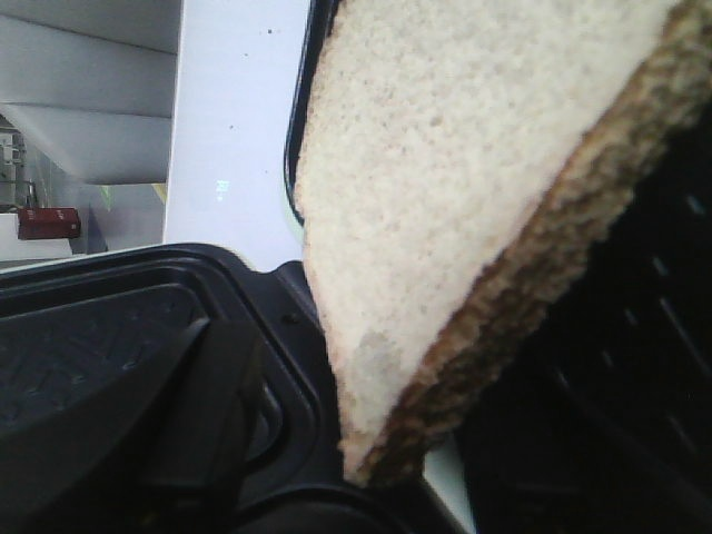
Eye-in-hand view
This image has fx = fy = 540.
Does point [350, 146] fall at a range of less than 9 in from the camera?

yes

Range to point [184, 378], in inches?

3.7

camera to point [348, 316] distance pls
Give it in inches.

5.2

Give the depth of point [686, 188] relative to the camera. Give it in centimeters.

10.6

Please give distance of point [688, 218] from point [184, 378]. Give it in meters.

0.099

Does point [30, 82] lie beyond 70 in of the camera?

no

